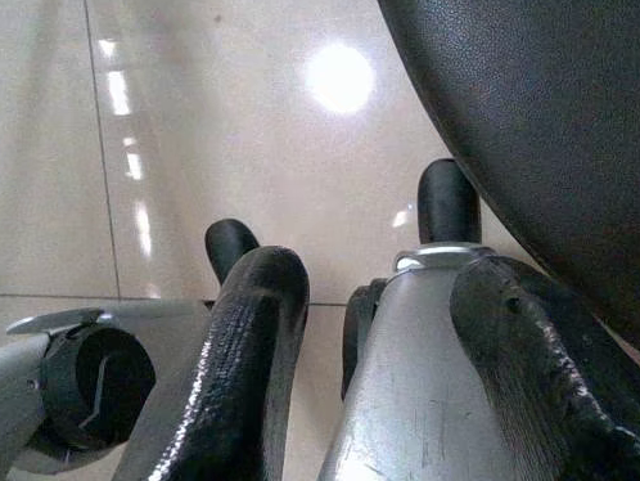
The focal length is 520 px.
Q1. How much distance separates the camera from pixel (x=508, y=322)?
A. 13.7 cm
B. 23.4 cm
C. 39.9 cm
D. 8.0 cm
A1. D

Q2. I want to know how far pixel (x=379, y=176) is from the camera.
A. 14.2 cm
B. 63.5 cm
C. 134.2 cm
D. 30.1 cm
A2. B

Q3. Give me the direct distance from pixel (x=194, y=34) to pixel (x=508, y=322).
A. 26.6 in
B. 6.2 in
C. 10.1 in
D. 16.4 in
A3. A

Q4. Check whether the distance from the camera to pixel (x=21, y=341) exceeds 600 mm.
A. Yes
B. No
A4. B

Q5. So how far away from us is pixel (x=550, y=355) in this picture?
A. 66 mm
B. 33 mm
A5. A

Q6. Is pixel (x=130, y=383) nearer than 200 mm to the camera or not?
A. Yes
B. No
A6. B

